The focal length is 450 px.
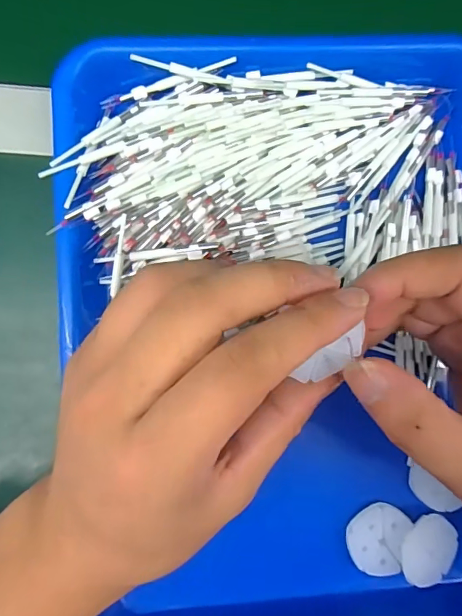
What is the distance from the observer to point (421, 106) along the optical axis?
0.263 metres

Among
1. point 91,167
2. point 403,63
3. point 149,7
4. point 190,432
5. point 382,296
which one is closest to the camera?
point 190,432

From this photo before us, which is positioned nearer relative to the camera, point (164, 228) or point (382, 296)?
point (382, 296)

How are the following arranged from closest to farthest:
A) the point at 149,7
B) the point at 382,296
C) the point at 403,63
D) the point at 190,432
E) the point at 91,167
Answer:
the point at 190,432
the point at 382,296
the point at 91,167
the point at 403,63
the point at 149,7

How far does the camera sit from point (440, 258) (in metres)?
0.165

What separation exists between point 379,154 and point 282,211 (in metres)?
0.070

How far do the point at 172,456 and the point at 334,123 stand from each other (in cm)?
20.6

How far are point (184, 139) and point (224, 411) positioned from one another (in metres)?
0.163

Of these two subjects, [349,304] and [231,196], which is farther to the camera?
[231,196]

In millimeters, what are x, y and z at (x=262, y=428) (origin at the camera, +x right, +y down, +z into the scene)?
(12, 47, 178)

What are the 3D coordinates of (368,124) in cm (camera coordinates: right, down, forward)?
(8.0, -10.6, 25.6)

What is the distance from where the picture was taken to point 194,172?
0.241 meters

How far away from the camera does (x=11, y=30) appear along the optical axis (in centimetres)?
63.5

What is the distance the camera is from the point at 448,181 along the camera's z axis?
263 mm

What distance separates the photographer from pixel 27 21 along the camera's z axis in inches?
24.76

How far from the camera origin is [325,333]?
0.146 metres

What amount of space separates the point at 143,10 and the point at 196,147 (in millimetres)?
575

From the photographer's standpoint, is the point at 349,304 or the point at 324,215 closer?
the point at 349,304

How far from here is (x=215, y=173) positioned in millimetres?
243

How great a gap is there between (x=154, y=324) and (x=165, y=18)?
27.53 inches

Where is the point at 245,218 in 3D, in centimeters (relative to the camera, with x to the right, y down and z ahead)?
(0.8, -5.0, 24.6)

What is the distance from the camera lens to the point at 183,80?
0.810ft

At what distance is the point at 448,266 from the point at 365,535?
0.171m
